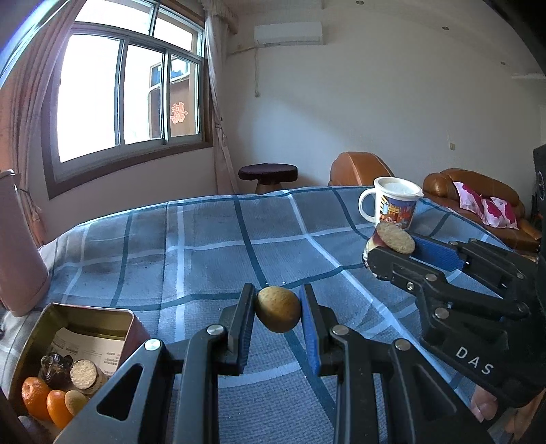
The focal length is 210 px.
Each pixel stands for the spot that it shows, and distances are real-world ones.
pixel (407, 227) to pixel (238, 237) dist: 317 mm
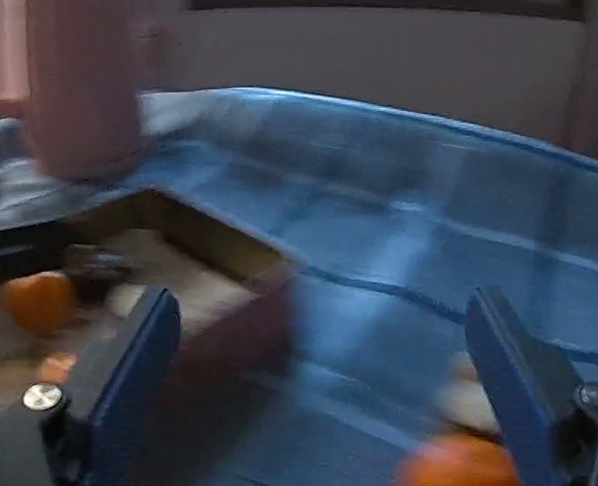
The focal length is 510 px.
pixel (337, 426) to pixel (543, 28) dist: 2153 mm
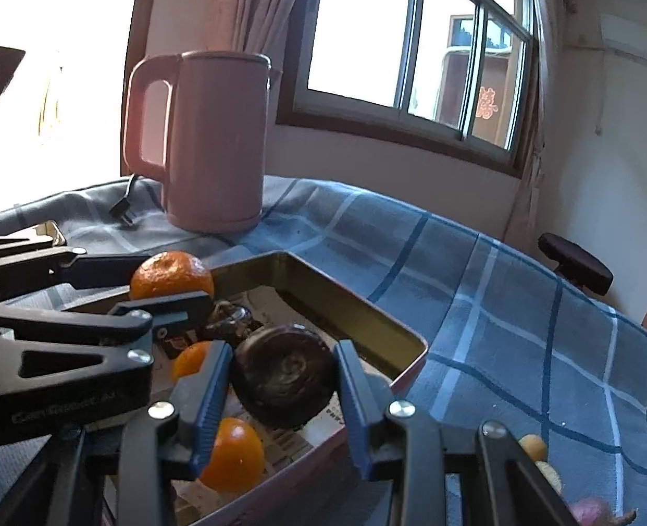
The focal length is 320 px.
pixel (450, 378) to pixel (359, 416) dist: 183 mm
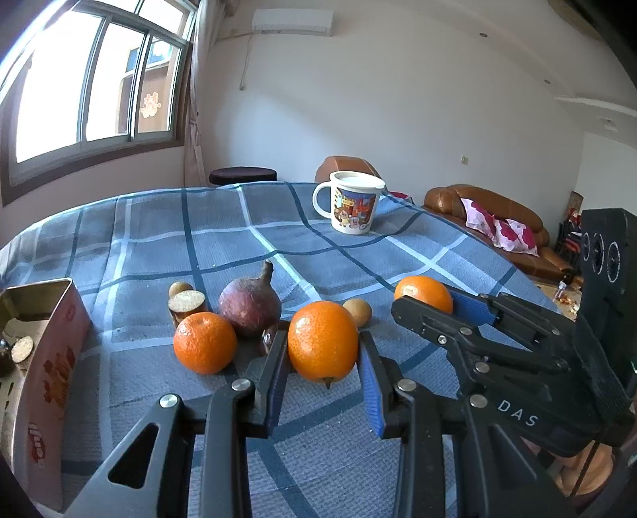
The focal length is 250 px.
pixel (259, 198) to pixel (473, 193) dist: 2624 mm
